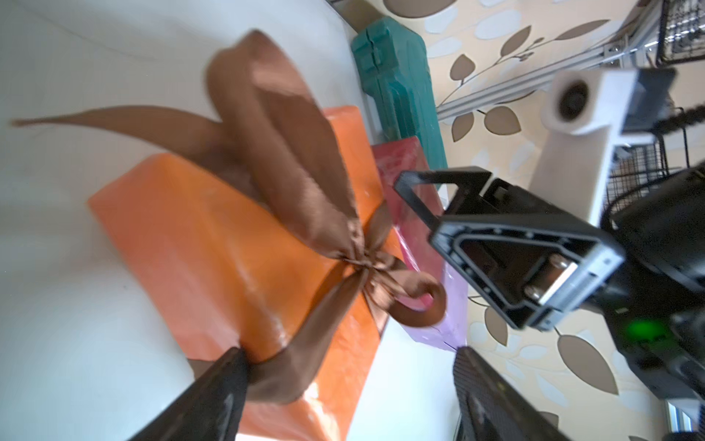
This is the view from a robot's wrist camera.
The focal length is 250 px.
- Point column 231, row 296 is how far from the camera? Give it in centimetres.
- 9.2 centimetres.
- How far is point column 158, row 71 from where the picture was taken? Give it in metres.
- 0.139 metres.
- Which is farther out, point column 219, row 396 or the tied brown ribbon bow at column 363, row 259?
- The tied brown ribbon bow at column 363, row 259.
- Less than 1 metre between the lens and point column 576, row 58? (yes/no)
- Yes.
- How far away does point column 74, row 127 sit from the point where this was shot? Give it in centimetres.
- 11.0 centimetres.
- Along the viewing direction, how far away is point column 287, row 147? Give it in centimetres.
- 10.1 centimetres.
